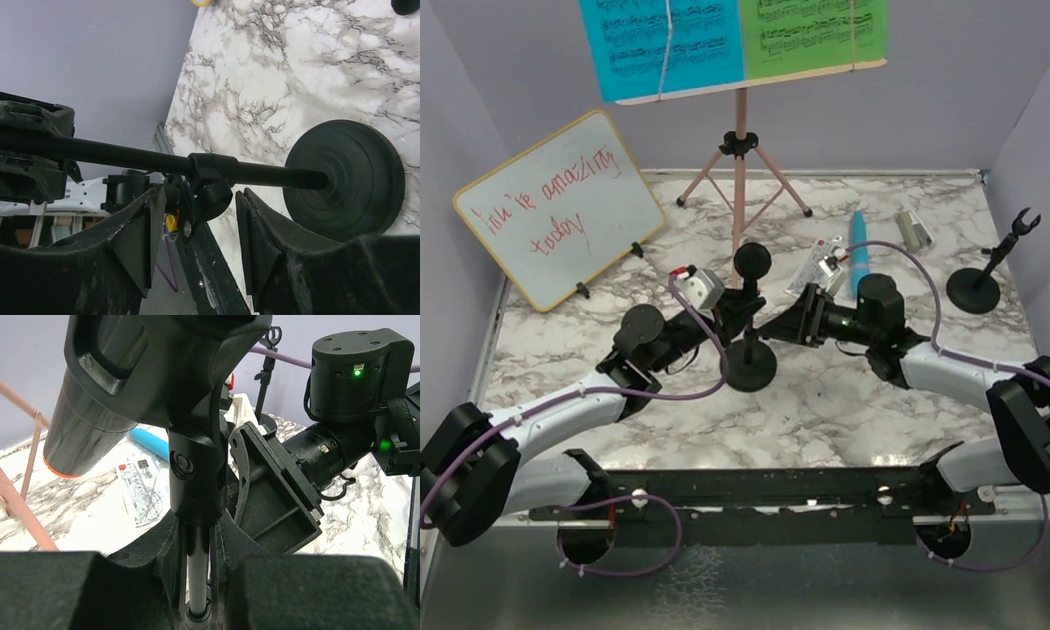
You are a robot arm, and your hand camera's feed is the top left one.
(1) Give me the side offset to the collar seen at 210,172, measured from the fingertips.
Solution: 0.005 meters right to line up with the collar seen at 210,172.
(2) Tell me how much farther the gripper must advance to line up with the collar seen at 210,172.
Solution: Estimated 0.012 meters.
